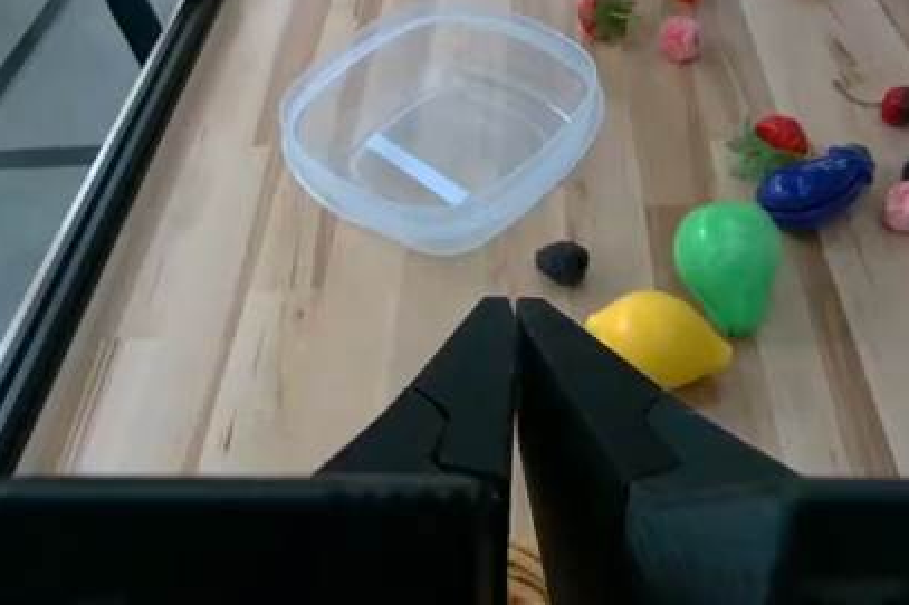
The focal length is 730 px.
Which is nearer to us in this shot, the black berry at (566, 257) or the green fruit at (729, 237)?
Of the black berry at (566, 257) and the green fruit at (729, 237), nearest the camera position is the green fruit.

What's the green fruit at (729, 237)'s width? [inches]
In reality, the green fruit at (729, 237) is 1.8 in wide.

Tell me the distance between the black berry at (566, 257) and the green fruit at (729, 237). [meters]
The estimated distance from the green fruit at (729, 237) to the black berry at (566, 257) is 0.085 m.

